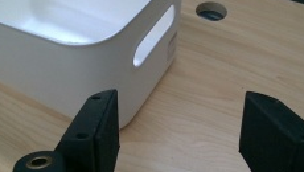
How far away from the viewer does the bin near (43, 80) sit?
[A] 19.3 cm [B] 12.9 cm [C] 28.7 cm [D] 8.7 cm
[C]
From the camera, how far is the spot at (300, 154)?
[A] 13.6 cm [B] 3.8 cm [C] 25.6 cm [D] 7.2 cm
[D]
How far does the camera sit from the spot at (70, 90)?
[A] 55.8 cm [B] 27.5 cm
[B]
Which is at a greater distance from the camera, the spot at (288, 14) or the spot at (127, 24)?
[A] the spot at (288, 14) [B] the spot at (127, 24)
[A]
